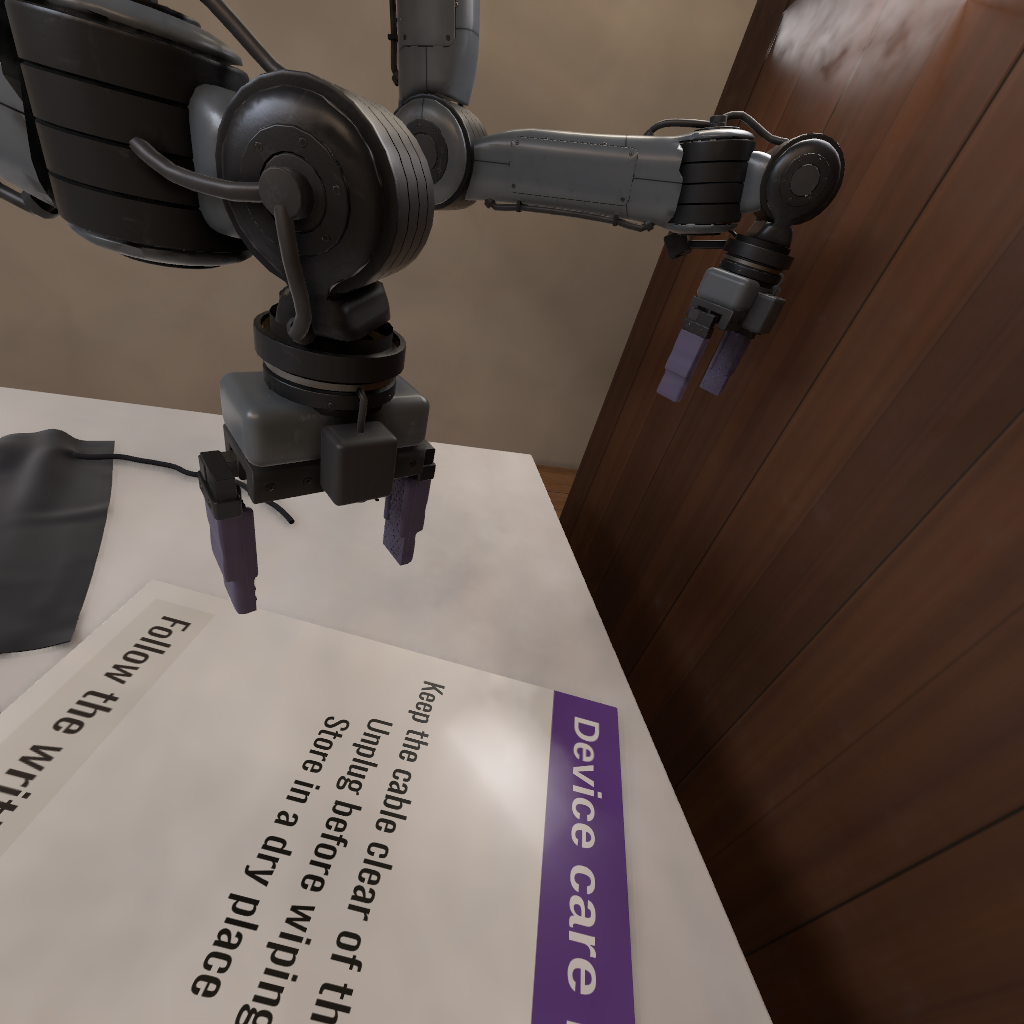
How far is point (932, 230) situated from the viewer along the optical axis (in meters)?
0.469

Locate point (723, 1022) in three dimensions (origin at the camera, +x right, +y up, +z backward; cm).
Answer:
(14.5, -34.9, -32.9)

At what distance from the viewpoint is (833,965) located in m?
0.499

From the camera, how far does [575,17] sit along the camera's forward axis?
1.493 meters

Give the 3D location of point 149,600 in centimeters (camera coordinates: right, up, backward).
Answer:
(-35.6, -8.7, -47.4)

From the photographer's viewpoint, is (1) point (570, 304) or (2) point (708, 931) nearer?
(2) point (708, 931)

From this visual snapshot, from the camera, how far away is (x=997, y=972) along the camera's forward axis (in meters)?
0.378

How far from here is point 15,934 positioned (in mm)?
280

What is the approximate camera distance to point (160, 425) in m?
0.713

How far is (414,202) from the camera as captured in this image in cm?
19.6

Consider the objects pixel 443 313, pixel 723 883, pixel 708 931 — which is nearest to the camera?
pixel 708 931

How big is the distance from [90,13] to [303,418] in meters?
0.142

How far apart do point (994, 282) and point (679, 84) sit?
1.762 metres

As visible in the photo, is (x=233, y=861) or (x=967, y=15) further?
(x=967, y=15)

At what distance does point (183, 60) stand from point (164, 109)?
0.017m

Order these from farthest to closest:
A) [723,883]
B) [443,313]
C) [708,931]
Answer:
1. [443,313]
2. [723,883]
3. [708,931]

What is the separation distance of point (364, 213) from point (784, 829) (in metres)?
0.725

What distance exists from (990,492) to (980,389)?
91mm

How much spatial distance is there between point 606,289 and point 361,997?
216.6 cm

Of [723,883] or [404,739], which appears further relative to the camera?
[723,883]

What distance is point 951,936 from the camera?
0.407 m

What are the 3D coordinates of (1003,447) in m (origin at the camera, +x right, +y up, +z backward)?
(0.410, 0.054, -0.402)

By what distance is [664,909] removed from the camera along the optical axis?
0.374 m
